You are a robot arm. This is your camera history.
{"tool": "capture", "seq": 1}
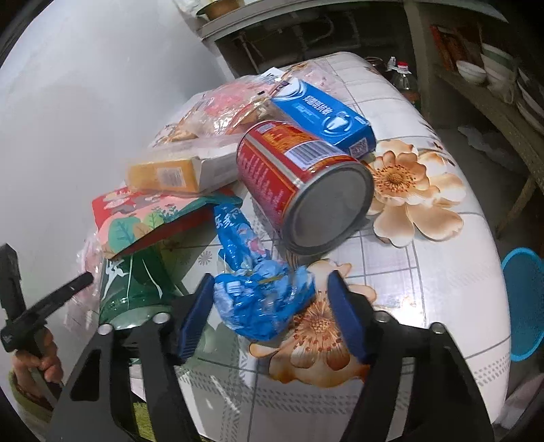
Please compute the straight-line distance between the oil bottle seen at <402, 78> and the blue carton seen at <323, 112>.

~88.5 centimetres

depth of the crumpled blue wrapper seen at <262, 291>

~10.3 centimetres

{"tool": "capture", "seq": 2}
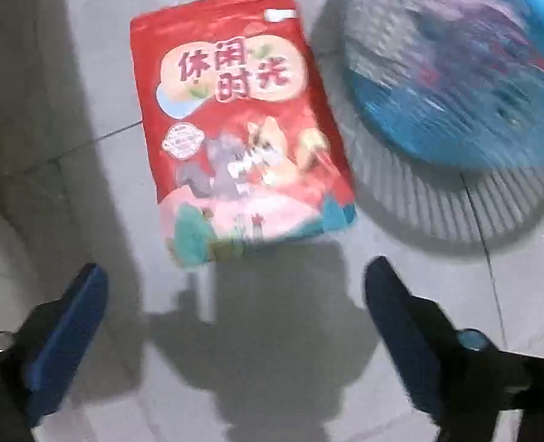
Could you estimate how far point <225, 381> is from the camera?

~24.6 centimetres

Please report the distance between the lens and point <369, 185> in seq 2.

~24.7 centimetres

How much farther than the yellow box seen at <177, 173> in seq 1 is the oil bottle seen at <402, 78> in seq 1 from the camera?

~44.1 centimetres

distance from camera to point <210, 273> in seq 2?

~24.7 centimetres

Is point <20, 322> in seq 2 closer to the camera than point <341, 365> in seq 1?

no

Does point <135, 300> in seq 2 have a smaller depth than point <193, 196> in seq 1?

no

